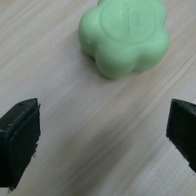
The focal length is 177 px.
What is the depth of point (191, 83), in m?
0.14
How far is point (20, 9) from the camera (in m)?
0.16
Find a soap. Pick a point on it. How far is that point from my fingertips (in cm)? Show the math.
Where the fingertips would meet: pixel (104, 108), depth ≈ 11.2 cm
Soap: pixel (124, 37), depth ≈ 11.5 cm
Ahead = object depth − fingertip depth = 11.5 − 11.2 = 0.3 cm
Right of the fingertips ≈ 1.4 cm
Down from the fingertips ≈ -4.6 cm
Distance = √(ahead² + right² + down²) = √(0.3² + 1.4² + (-4.6)²) = 4.8 cm
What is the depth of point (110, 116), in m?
0.14
